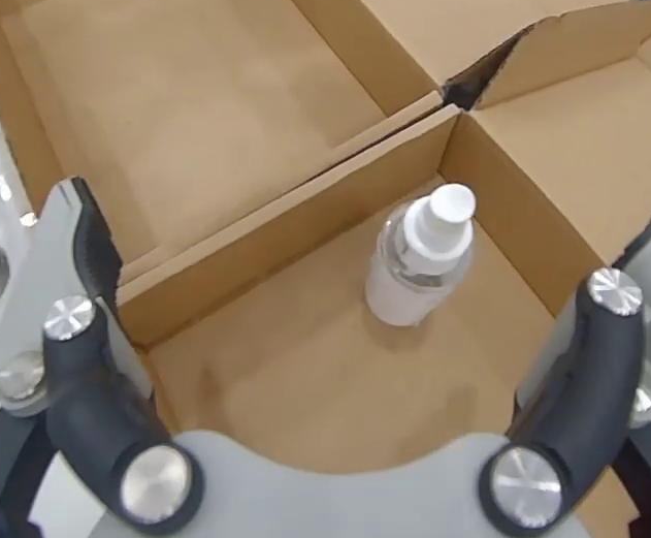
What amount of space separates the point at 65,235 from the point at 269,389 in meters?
0.198

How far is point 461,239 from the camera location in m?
0.180

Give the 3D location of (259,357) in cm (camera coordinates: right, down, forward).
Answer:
(-3.7, 4.7, 29.2)

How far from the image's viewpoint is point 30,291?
99 millimetres

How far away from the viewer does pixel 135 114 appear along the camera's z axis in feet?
1.098

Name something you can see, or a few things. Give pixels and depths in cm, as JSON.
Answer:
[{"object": "bottle", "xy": [422, 260], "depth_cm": 18.9}]

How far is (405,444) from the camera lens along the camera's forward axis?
0.279m

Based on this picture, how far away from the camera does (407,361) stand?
11.41 inches

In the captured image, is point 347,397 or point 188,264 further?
point 347,397

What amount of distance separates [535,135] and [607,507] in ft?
0.642

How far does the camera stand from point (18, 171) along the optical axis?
0.785ft

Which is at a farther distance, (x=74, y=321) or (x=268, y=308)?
(x=268, y=308)

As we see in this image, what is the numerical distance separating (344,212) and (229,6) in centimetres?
20.5

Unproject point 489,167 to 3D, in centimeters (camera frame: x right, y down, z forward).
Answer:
(9.0, -5.5, 26.8)

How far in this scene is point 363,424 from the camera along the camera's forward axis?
0.926 feet

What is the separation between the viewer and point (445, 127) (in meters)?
0.261

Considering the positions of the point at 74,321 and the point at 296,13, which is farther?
the point at 296,13

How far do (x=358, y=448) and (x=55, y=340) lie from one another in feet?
0.710
